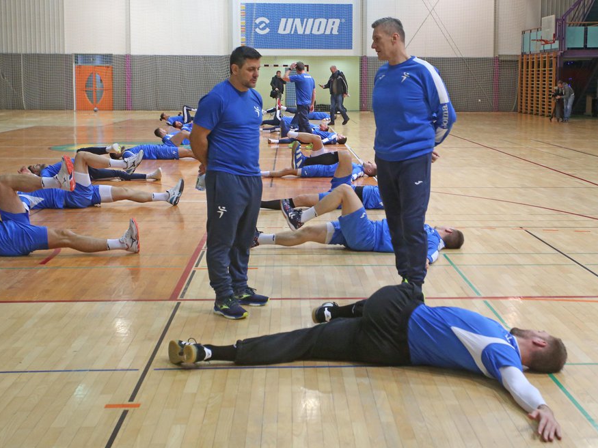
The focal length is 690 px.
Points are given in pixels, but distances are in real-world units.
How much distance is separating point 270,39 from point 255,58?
2736 cm

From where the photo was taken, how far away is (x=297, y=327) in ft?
15.9

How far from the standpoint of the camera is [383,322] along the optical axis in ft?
13.1

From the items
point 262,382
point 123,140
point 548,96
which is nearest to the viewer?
point 262,382

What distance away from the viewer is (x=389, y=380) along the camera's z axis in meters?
4.03

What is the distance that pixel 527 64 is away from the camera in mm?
30576

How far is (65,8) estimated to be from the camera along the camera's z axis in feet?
101

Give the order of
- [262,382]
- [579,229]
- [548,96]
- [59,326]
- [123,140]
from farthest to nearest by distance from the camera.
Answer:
[548,96], [123,140], [579,229], [59,326], [262,382]

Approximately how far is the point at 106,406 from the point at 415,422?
1625mm

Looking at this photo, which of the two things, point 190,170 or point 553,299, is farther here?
point 190,170

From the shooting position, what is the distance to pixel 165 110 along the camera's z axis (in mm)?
31968

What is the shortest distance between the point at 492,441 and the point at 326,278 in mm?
2846

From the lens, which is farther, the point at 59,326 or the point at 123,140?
the point at 123,140

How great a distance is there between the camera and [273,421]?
353 centimetres

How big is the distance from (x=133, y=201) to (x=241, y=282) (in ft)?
14.4

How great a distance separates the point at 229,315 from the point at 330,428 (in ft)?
5.60

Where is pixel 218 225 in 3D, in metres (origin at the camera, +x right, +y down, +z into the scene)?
(-0.58, 0.01, 4.92)

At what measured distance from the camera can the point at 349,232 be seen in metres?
6.81

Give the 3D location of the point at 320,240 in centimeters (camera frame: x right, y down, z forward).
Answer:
(21, 16, 693)

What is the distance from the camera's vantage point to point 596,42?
2613cm

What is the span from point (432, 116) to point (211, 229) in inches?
75.2

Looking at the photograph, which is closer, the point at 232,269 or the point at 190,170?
the point at 232,269

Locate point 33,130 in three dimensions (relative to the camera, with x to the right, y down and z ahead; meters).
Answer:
(-8.10, -2.84, 20.90)
